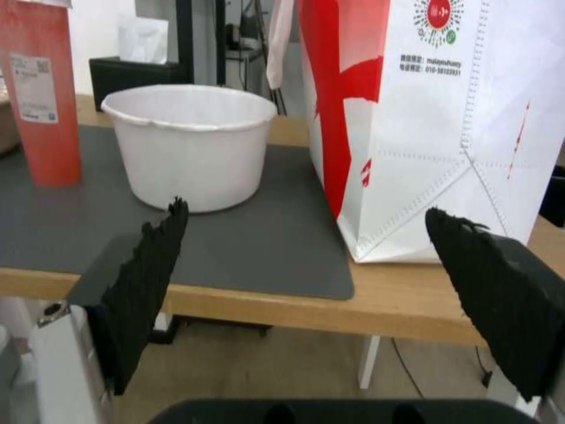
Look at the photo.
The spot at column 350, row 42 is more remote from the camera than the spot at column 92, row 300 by 8 in.
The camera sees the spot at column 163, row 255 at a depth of 4 in.
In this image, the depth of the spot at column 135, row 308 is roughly 3 in.
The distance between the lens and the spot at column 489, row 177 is 11 in.
